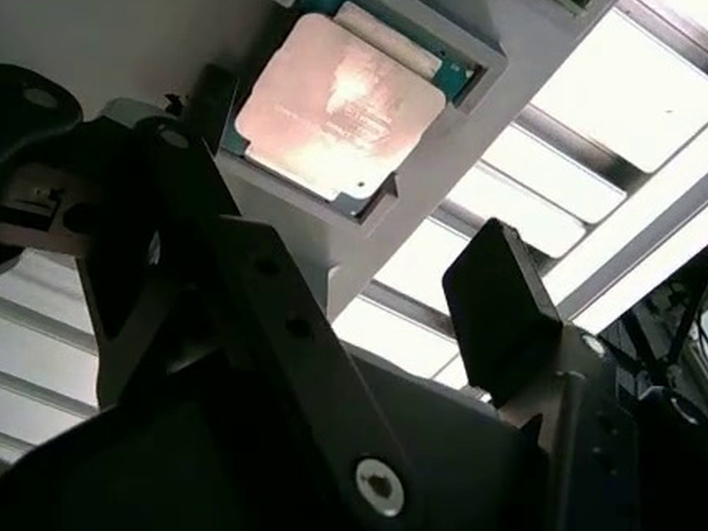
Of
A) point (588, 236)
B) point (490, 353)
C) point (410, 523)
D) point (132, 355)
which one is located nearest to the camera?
point (410, 523)

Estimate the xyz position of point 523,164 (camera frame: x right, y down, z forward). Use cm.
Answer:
(5.1, -3.1, 20.0)

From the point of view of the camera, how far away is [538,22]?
16.3cm

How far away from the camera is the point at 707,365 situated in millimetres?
1089

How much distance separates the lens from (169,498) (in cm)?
6.2

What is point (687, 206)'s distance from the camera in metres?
0.212

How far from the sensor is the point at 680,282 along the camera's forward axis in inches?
50.85

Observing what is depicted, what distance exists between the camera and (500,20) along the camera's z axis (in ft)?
0.533

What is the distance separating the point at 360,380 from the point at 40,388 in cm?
22.8

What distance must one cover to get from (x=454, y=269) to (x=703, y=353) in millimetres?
1086

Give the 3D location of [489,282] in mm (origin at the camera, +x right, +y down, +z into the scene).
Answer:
(28, 3, 140)

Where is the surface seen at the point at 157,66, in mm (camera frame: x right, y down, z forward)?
(-52, -53, 168)

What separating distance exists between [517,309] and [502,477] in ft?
0.164

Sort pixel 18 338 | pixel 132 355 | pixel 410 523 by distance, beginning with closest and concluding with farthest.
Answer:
1. pixel 410 523
2. pixel 132 355
3. pixel 18 338

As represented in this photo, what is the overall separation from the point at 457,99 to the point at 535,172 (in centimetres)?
4.9

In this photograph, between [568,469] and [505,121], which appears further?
[505,121]

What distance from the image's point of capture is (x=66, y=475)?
0.059 meters

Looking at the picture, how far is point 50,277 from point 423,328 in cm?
13.4

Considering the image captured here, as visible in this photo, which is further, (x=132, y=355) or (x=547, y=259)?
(x=547, y=259)

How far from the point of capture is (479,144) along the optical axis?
0.186m

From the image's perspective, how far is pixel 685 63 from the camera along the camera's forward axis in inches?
7.07

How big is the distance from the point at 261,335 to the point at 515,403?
58 mm

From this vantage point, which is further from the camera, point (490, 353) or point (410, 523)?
point (490, 353)
